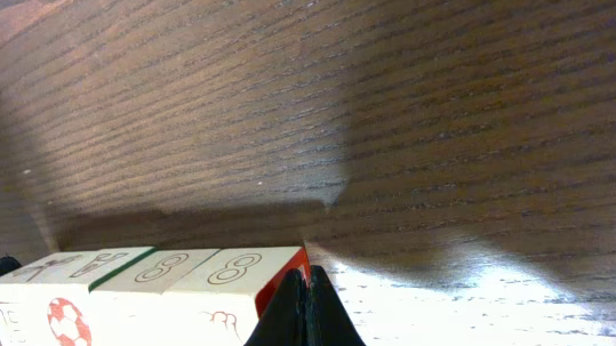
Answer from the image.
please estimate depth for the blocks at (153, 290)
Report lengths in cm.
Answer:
10
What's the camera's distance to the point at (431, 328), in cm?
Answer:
10
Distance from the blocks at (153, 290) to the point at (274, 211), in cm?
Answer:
4
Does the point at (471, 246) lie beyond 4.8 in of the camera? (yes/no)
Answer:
No.
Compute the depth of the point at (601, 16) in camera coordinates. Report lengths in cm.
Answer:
7
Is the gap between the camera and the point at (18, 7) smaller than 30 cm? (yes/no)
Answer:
Yes.
